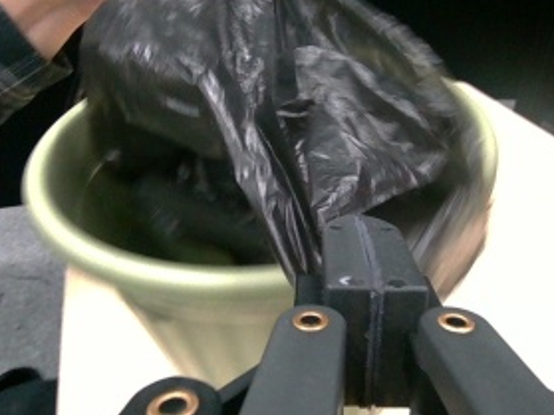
Question: Which has the larger distance to the camera, pixel (112, 400) or pixel (14, 227)?
Answer: Pixel (14, 227).

Question: From where the camera stands, is pixel (273, 368) or pixel (50, 16) closer?
Answer: Pixel (273, 368).

Question: Please tell me the depth of pixel (10, 308) as seen from the camera. [feet]
Answer: About 4.2 ft.

Question: Depth to pixel (485, 36), please. [feet]
Answer: About 4.6 ft.

Question: distance from camera to pixel (32, 263) in feet?
Answer: About 4.7 ft.

